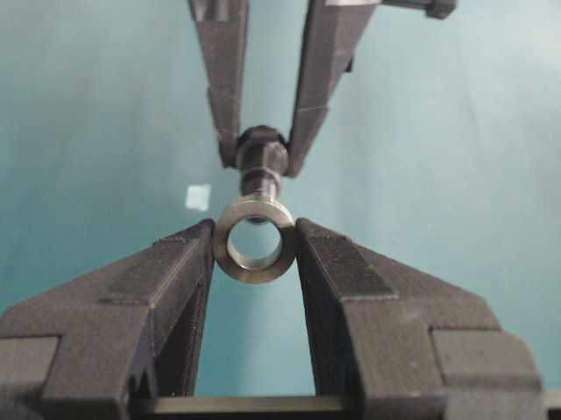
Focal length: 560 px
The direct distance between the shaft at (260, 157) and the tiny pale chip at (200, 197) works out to 119mm.
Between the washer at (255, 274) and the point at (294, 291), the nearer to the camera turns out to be the washer at (255, 274).
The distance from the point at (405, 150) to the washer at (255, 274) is 237mm.
